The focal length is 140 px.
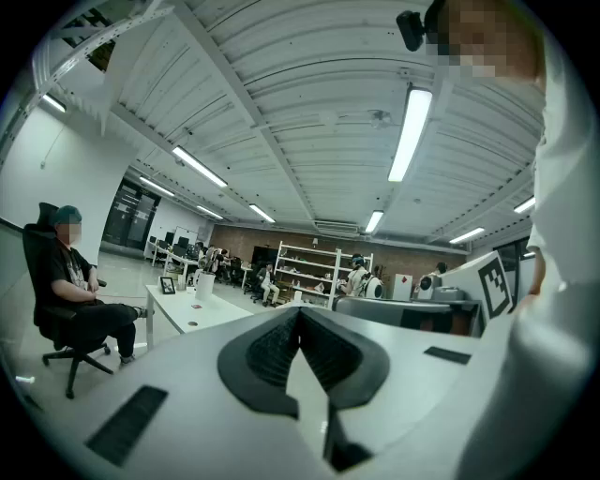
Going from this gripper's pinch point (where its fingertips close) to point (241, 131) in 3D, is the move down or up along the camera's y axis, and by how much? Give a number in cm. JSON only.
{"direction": "up", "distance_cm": 163.8}

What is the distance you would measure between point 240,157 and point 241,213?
348.1 centimetres

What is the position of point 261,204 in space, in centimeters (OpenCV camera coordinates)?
(-119.2, -113.1, 434.0)

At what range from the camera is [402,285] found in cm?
344.4

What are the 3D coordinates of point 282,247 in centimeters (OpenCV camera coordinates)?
(-58.4, 26.9, 509.5)

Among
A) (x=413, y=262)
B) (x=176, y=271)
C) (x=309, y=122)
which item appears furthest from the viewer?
(x=413, y=262)

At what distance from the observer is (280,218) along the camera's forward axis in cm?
511.7

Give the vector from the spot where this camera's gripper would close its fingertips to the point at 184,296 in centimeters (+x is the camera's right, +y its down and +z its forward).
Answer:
(-97.5, 42.2, 85.4)

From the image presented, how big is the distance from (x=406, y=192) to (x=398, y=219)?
1.334 m

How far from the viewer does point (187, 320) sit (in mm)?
662

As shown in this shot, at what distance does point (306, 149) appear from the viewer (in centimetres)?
191.3

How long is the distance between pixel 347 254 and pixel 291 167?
3380 millimetres

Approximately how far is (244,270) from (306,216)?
3049mm

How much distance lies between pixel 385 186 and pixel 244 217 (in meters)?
5.051

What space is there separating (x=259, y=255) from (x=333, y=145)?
4496mm

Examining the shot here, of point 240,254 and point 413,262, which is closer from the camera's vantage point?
point 413,262

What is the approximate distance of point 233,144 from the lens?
1962 millimetres

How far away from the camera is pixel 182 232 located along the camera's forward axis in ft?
15.846

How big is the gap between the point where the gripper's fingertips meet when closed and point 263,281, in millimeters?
4106

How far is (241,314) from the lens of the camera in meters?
1.031

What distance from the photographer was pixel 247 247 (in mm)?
5519

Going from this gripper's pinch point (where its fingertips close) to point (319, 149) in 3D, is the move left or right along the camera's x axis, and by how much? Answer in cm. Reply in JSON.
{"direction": "right", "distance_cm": 29.1}

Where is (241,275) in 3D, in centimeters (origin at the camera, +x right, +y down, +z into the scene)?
(-215.2, 130.2, 504.4)

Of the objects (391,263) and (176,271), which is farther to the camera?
(391,263)

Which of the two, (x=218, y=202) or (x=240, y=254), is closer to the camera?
(x=218, y=202)

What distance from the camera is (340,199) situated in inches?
124.19

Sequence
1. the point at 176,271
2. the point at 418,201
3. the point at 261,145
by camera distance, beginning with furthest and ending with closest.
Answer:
the point at 176,271, the point at 418,201, the point at 261,145
